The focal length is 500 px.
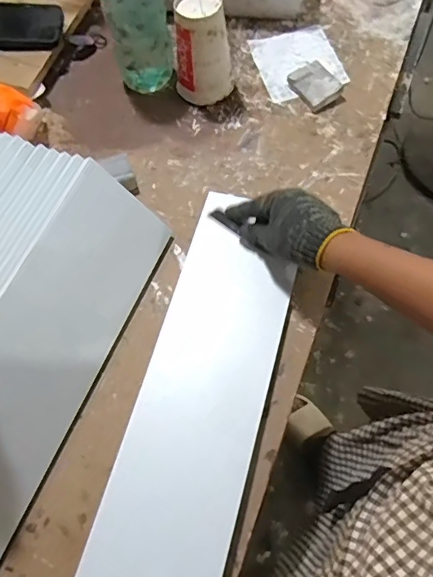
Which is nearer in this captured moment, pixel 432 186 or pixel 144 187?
pixel 144 187

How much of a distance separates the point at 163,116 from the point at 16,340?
40.0 centimetres

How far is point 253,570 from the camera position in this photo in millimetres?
1173

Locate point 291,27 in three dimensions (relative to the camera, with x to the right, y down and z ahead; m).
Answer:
(0.118, -0.404, 0.797)

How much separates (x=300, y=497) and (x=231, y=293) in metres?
0.858

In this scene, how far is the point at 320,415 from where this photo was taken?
1.274 meters

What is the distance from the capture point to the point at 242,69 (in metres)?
0.760

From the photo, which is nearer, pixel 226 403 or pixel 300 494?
pixel 226 403

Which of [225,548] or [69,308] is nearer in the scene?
[225,548]

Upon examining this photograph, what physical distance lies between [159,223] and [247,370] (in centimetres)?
21.6

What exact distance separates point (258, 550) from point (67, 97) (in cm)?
108.3

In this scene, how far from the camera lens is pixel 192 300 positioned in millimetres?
600

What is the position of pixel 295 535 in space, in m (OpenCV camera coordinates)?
(0.202, 0.628, 1.217)

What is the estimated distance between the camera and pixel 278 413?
1.759ft

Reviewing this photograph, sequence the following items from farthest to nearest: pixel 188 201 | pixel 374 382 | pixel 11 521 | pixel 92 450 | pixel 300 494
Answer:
pixel 374 382 → pixel 300 494 → pixel 188 201 → pixel 92 450 → pixel 11 521

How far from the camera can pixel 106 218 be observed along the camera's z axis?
588 mm

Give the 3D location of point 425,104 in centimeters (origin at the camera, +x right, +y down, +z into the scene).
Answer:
(72.2, -62.7, 173.3)

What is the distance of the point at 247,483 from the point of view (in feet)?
1.646

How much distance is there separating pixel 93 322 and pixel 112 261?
3.00 inches

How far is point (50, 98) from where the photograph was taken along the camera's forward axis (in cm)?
75.4

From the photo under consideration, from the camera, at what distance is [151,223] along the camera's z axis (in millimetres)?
619

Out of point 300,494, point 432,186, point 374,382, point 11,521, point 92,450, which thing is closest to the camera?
point 11,521

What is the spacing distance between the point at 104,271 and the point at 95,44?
408 mm
